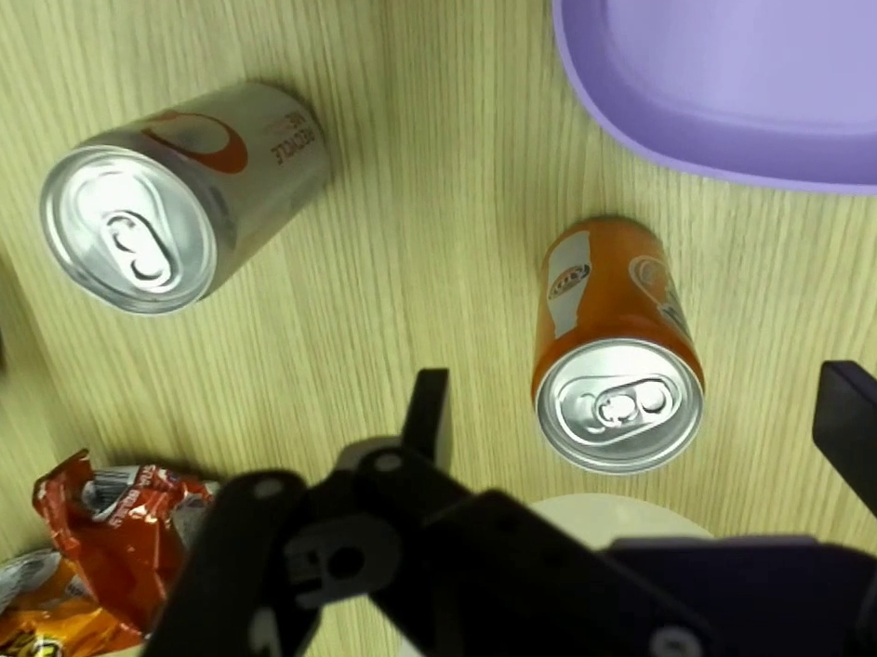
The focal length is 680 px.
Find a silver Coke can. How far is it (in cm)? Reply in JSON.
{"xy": [184, 198], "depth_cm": 19.5}
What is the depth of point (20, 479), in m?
0.403
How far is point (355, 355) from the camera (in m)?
0.342
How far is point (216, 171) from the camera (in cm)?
20.6
